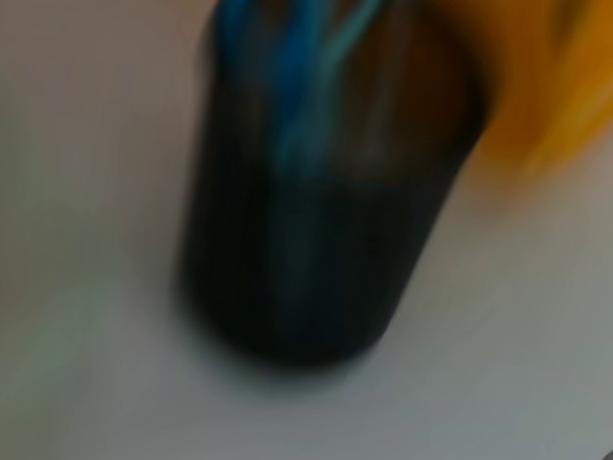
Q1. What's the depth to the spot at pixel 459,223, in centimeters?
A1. Around 39.0 centimeters.

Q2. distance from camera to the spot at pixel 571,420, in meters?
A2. Around 0.357 meters.

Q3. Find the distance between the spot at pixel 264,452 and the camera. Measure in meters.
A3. Around 0.336 meters.

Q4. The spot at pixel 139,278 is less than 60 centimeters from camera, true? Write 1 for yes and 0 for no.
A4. 1

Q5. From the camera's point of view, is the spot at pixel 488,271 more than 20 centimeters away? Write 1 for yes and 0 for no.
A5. 1

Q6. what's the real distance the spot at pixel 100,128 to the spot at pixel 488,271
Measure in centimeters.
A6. Around 14.5 centimeters.

